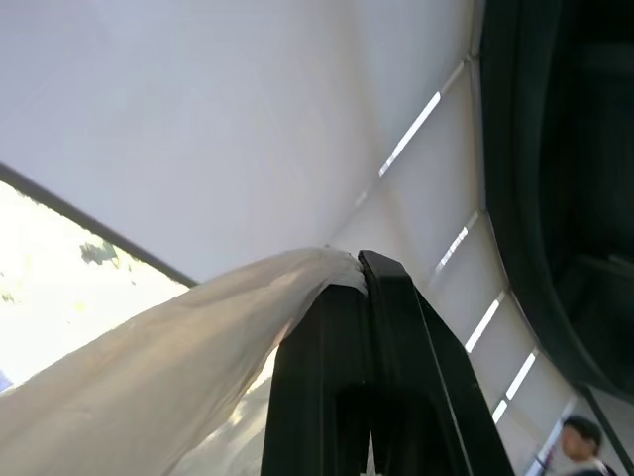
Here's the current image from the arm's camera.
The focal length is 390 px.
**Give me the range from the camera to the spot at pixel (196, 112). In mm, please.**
It's about 791 mm away.

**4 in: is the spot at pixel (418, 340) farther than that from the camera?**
nope

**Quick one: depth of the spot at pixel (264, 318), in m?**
It's roughly 0.076 m from the lens.

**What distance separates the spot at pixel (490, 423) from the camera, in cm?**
I'd estimate 5.9 cm.

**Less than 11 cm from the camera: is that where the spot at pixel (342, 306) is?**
yep

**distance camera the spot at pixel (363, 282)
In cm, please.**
It's roughly 7.9 cm from the lens.

